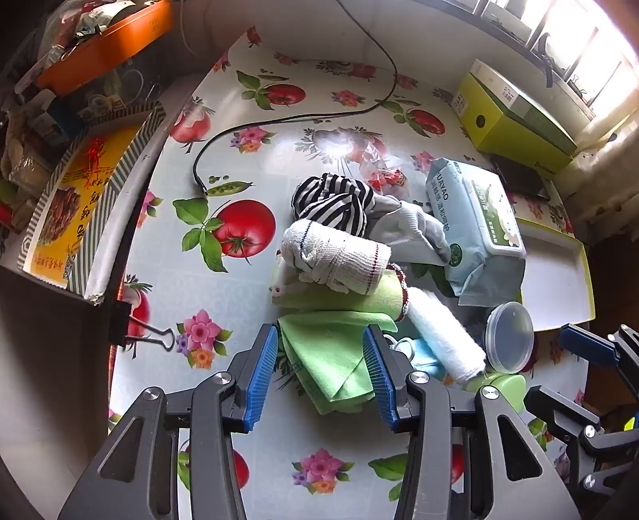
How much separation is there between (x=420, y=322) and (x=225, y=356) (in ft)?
0.59

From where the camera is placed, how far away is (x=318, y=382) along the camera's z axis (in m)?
0.17

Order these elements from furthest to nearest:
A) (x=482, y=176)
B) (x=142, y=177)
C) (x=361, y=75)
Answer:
(x=361, y=75) > (x=142, y=177) > (x=482, y=176)

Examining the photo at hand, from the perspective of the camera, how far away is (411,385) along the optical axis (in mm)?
73

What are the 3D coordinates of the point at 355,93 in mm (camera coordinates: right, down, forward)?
(66, -307, 347)

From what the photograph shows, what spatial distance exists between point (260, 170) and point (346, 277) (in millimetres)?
182

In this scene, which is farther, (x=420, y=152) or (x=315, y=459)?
(x=420, y=152)

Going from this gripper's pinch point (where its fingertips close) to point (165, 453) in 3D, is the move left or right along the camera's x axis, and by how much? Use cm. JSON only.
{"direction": "left", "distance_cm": 4.7}

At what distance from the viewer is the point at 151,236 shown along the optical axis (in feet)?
0.77

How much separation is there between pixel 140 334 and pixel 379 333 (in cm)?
24.0

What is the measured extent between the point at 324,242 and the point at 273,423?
0.17m

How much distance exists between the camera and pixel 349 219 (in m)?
0.21

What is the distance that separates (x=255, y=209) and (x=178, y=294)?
0.12 meters

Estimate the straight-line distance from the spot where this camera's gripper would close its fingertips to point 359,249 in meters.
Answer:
0.07

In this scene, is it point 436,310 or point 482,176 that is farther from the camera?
point 482,176

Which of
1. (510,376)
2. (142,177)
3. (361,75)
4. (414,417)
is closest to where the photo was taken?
(414,417)

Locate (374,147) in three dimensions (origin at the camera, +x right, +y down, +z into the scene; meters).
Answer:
(0.066, -0.143, 0.260)

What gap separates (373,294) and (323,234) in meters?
0.06

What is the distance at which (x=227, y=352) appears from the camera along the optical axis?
0.21m

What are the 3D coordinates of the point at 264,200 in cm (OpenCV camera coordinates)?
(-5.9, -7.5, 26.1)

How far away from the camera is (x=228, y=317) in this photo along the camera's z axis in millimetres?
220

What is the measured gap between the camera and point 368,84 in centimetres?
36.3

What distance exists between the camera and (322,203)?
0.704ft

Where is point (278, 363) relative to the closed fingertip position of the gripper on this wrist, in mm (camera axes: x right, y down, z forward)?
(-36, 52, 81)

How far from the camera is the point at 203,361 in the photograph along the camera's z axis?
20.5 cm

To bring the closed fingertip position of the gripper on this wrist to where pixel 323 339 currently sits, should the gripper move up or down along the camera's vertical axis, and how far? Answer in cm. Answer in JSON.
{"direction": "down", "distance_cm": 2.1}

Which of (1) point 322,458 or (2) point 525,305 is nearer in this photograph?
(1) point 322,458
